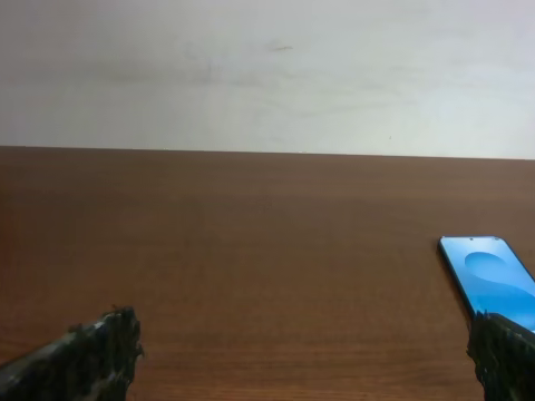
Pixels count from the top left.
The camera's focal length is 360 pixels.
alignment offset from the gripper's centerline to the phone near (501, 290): Right: 17.8 cm and down: 15.1 cm
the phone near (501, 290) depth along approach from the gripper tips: 19.6 cm
